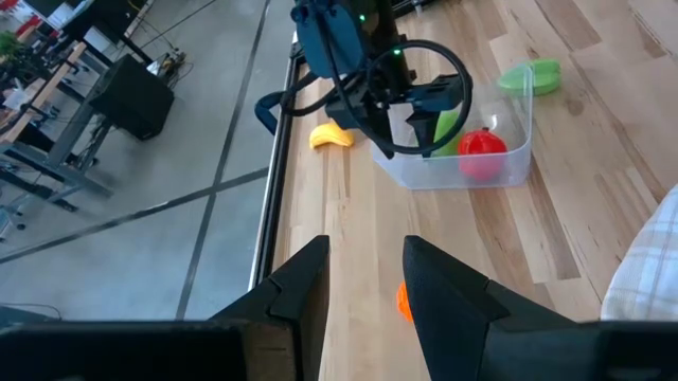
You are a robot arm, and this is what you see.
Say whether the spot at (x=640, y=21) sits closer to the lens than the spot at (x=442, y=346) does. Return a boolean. false
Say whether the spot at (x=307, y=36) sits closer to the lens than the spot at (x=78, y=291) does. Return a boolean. true
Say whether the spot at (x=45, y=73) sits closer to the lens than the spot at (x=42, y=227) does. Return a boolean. true
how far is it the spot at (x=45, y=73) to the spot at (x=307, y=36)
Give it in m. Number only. 3.60
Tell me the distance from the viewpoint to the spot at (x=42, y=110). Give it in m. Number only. 2.84
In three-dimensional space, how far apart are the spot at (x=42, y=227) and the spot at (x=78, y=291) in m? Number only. 1.53
